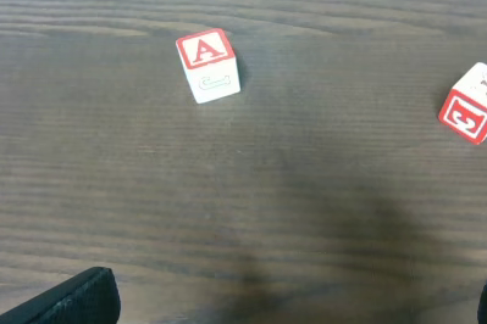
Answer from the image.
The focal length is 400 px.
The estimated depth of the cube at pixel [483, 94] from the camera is 221 mm.
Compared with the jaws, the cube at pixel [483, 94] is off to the right.
